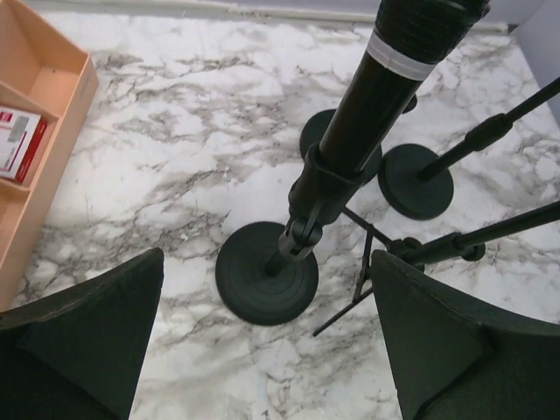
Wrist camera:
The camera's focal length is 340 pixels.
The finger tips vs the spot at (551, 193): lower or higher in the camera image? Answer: lower
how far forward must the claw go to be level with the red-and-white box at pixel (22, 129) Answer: 186 millimetres
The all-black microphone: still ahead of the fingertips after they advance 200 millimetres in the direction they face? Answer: no
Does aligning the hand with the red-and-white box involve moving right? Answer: no
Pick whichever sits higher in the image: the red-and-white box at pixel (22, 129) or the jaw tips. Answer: the red-and-white box at pixel (22, 129)
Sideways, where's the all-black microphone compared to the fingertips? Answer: left: 10 millimetres
